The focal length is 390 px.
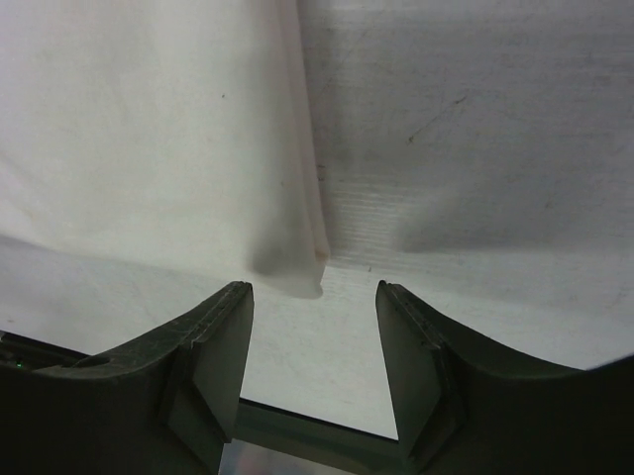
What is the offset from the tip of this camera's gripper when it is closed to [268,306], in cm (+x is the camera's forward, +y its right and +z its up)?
(7.1, -2.3, -2.1)

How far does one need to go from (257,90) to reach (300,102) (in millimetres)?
16

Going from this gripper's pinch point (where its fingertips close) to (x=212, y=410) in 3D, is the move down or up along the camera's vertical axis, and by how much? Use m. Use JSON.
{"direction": "down", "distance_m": 0.024}

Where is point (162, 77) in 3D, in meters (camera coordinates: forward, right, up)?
(0.115, -0.045, 0.047)

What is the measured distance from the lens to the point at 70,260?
0.254 meters

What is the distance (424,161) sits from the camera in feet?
0.411

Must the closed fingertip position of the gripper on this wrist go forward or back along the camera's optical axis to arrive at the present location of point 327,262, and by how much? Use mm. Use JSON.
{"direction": "forward", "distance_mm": 27}

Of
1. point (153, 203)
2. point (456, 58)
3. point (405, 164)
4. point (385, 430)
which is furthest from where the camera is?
point (385, 430)

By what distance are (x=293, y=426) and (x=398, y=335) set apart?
1.001 feet

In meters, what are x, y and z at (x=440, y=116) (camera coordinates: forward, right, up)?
(0.113, 0.036, 0.035)

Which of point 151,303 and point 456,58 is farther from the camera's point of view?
point 151,303

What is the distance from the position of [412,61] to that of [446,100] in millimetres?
15

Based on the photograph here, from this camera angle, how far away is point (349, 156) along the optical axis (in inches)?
5.22

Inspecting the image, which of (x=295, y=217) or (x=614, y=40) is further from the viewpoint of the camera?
(x=295, y=217)

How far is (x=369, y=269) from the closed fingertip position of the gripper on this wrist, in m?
0.036

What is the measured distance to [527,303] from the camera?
0.519ft

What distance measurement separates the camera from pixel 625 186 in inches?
4.39

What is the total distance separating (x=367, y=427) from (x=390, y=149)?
269mm

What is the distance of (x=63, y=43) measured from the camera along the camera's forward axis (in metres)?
0.120

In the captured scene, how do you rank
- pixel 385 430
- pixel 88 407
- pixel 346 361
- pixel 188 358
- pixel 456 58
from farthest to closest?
1. pixel 385 430
2. pixel 346 361
3. pixel 456 58
4. pixel 188 358
5. pixel 88 407

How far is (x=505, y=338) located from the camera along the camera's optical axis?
0.180 meters

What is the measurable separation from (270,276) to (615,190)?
11.9 cm

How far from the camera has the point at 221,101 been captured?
11.3cm

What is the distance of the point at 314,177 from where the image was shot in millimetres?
143

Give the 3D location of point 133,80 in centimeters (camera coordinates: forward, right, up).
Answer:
(11.9, -5.6, 4.8)

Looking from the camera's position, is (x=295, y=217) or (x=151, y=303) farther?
(x=151, y=303)

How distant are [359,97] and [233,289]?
0.239 ft
